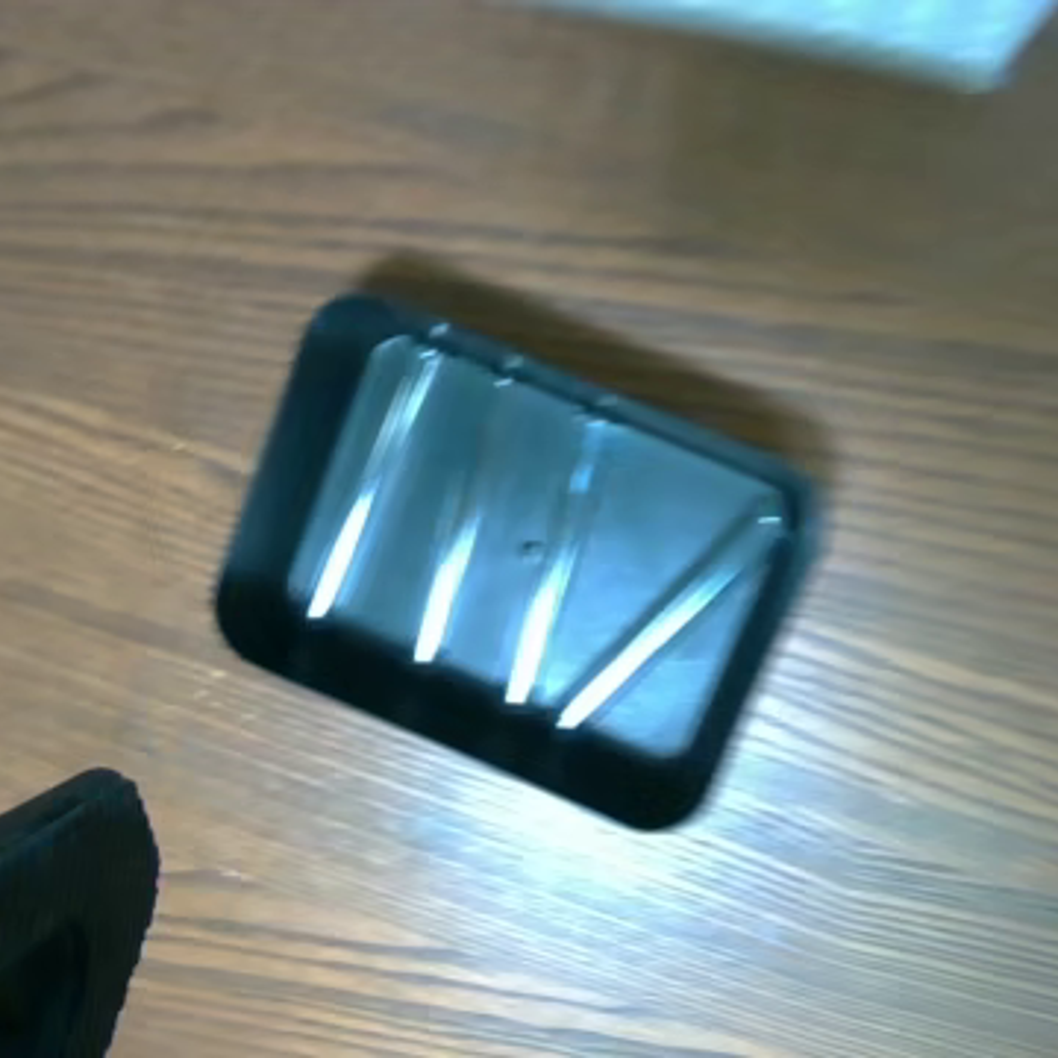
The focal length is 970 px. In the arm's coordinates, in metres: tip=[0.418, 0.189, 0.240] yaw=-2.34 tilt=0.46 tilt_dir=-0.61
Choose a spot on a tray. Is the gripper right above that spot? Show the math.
Tray: at (295, 530)
Going straight down, the gripper lands at: (672, 592)
Offset right in the image ≈ -0.137 m
Offset up in the image ≈ 0.019 m
Image right, in the arm's axes = (cos(yaw), sin(yaw)) = (cos(-2.34), sin(-2.34)) = (-0.696, -0.718)
Image up, in the arm's axes = (-sin(yaw), cos(yaw)) = (0.718, -0.696)
Move = offset right × image right + offset up × image up = -0.137 × (-0.696, -0.718) + 0.019 × (0.718, -0.696) = (0.109, 0.085) m
Target = tip + move = (0.418, 0.189) + (0.109, 0.085) = (0.527, 0.274) m
Length of the move = √(0.109² + 0.085²) = 0.138 m
Lined up (within 0.02 m)? 0.138 ≥ 0.02, so no
